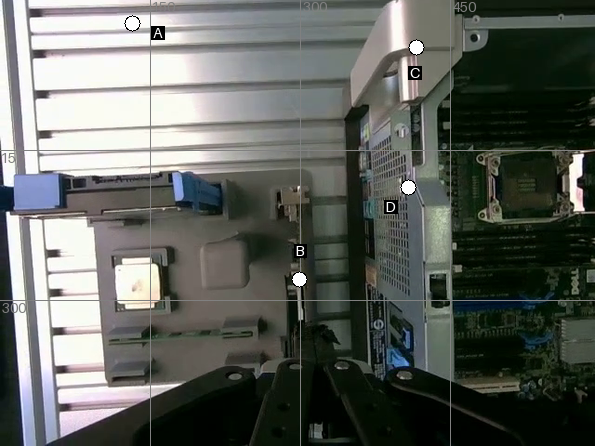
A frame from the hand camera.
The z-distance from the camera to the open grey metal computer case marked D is twenty-three centimetres.
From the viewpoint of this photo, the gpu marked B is thirty centimetres away.
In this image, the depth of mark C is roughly twenty centimetres.
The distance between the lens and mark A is thirty-six centimetres.
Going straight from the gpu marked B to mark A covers thirty-one centimetres.
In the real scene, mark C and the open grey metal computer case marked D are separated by eight centimetres, point to point.
